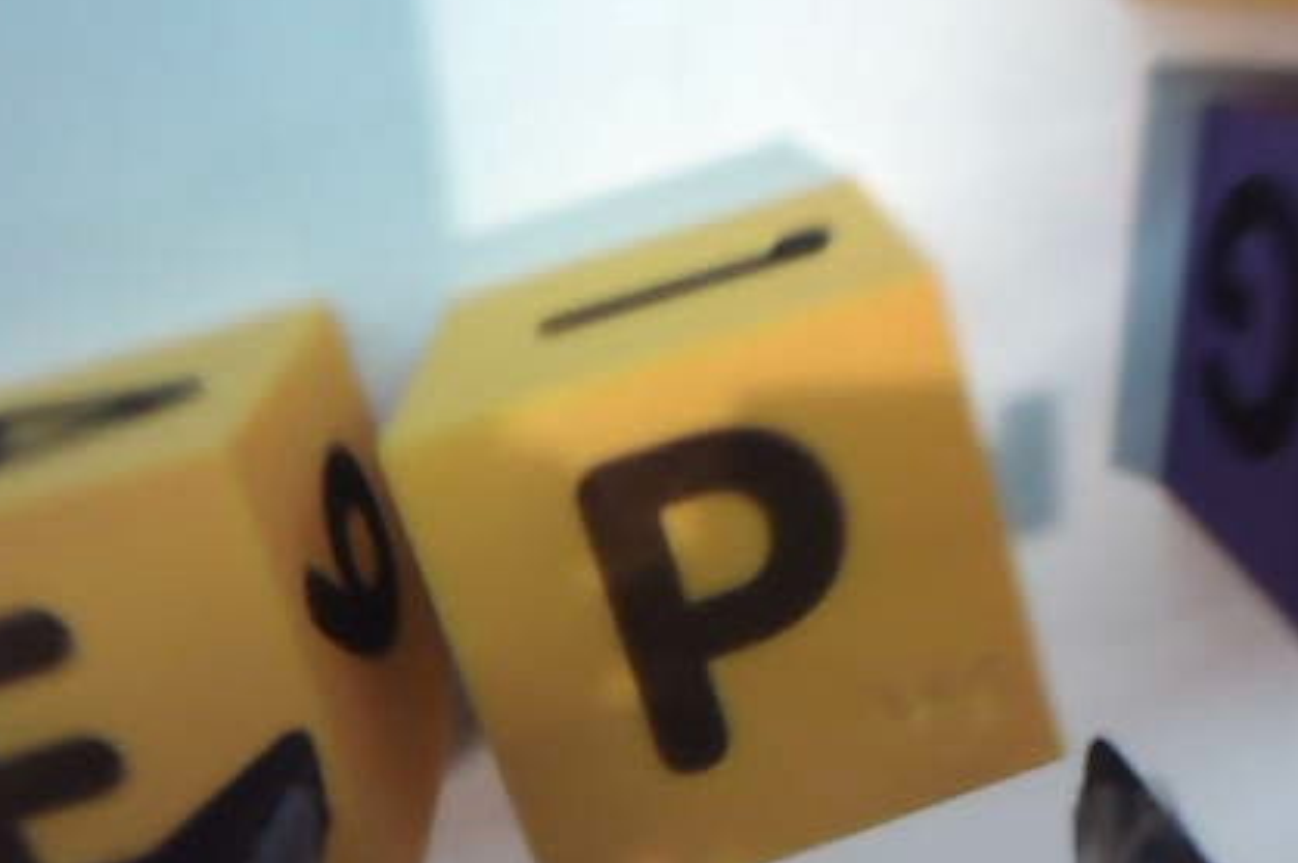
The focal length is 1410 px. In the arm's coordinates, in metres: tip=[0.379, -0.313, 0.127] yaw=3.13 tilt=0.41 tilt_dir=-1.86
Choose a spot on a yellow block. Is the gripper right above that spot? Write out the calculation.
Yellow block: at (687, 470)
Going straight down, the gripper lands at: (688, 611)
Offset right in the picture ≈ 0.000 m
Offset up in the picture ≈ 0.014 m
Picture right, in the arm's axes = (cos(yaw), sin(yaw)) = (cos(3.13), sin(3.13)) = (-1.000, 0.012)
Picture up, in the arm's axes = (-sin(yaw), cos(yaw)) = (-0.012, -1.000)
Move = offset right × picture right + offset up × picture up = 0.000 × (-1.000, 0.012) + 0.014 × (-0.012, -1.000) = (0.000, -0.014) m
Target = tip + move = (0.379, -0.313) + (0.000, -0.014) = (0.379, -0.327) m
Distance to move = √(0.000² + (-0.014)²) = 0.014 m
Lined up (within 0.02 m)? 0.014 < 0.02, so yes
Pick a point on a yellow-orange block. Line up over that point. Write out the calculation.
Yellow-orange block: at (107, 578)
Going straight down, the gripper lands at: (688, 611)
Offset right in the picture ≈ -0.048 m
Offset up in the picture ≈ 0.004 m
Picture right, in the arm's axes = (cos(yaw), sin(yaw)) = (cos(3.13), sin(3.13)) = (-1.000, 0.012)
Picture up, in the arm's axes = (-sin(yaw), cos(yaw)) = (-0.012, -1.000)
Move = offset right × picture right + offset up × picture up = -0.048 × (-1.000, 0.012) + 0.004 × (-0.012, -1.000) = (0.048, -0.005) m
Target = tip + move = (0.379, -0.313) + (0.048, -0.005) = (0.427, -0.318) m
Distance to move = √(0.048² + (-0.005)²) = 0.048 m
Lined up already (within 0.02 m)? 0.048 ≥ 0.02, so no
